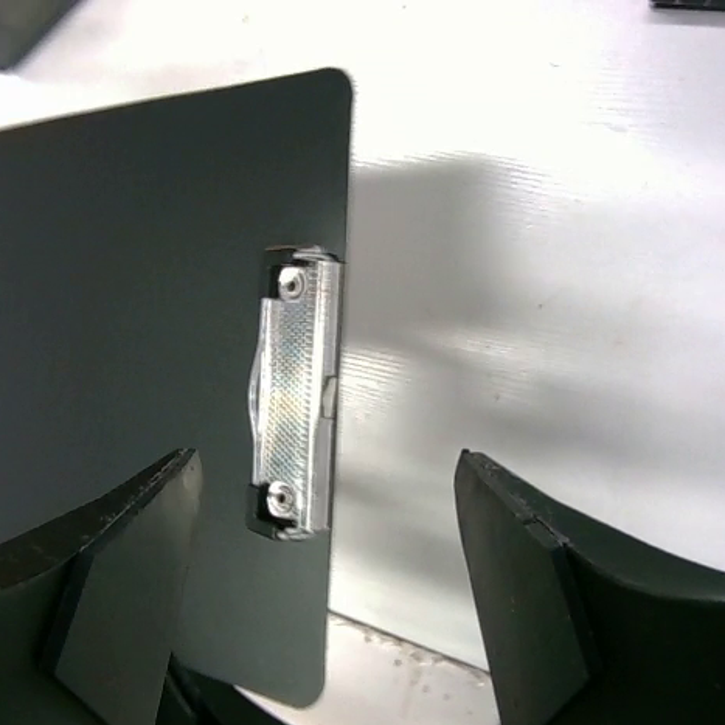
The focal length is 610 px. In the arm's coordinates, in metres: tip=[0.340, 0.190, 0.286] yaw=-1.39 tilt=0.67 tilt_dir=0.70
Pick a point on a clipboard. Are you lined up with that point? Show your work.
Clipboard: at (67, 311)
Spot straight below the gripper: (491, 287)
Offset right in the image ≈ -0.149 m
Offset up in the image ≈ 0.015 m (as if seen from straight overhead; perspective puts the point's pixel below the landing spot)
Image right, in the arm's axes = (cos(yaw), sin(yaw)) = (cos(-1.39), sin(-1.39)) = (0.180, -0.984)
Image up, in the arm's axes = (-sin(yaw), cos(yaw)) = (0.984, 0.180)
Move = offset right * image right + offset up * image up = -0.149 * (0.180, -0.984) + 0.015 * (0.984, 0.180) = (-0.012, 0.149) m
New position = tip + move = (0.340, 0.190) + (-0.012, 0.149) = (0.328, 0.339) m
Length of the move = sqrt((-0.012)^2 + 0.149^2) = 0.149 m
Lined up (within 0.02 m)? 0.149 >= 0.02, so no
